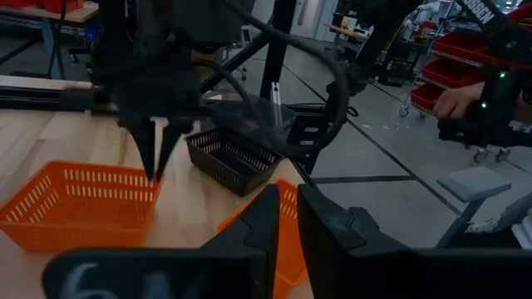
Input: sideways + vertical offset from gripper axis to the orange basket at pixel (81, 206)
Output: 27.7 centimetres left, then 14.7 centimetres down
Input: So how far away from us is the orange basket at pixel (81, 206) in this picture?
Output: 38.1 centimetres
